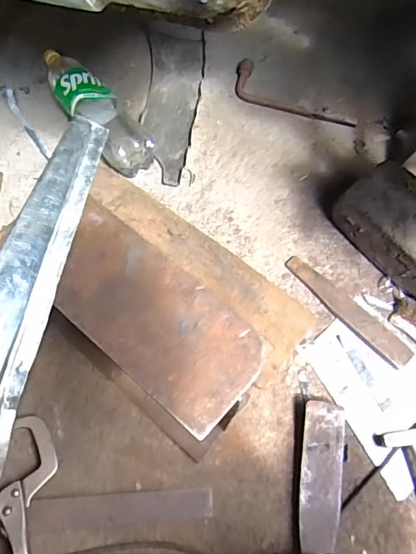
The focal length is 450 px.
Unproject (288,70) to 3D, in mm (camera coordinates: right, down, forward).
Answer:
(182, -467, 1010)

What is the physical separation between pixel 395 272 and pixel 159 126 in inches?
21.20

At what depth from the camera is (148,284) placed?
486 millimetres

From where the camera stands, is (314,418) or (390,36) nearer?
(314,418)

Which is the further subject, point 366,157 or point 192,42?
point 192,42

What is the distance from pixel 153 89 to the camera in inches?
37.57

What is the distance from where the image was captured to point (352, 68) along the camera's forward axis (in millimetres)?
1022

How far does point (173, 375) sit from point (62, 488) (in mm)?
310

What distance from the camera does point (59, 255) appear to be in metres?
0.49

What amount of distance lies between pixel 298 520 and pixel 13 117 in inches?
35.16

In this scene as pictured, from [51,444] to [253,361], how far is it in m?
0.35

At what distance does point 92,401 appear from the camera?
673 millimetres

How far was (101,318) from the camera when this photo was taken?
46.8cm

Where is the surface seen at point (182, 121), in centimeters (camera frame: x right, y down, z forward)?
(-5.3, -32.2, 92.4)

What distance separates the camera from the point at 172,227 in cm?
77.1

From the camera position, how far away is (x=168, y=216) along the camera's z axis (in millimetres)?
784

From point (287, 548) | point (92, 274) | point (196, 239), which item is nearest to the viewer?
point (92, 274)

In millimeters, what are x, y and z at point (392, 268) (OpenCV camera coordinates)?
(317, -14, 764)

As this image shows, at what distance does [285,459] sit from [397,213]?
1.402 feet

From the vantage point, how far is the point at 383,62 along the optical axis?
39.98 inches

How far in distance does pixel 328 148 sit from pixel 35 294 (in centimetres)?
68.0

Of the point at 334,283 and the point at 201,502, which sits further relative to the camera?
the point at 334,283

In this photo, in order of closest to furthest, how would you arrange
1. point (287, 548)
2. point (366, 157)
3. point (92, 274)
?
point (92, 274)
point (287, 548)
point (366, 157)
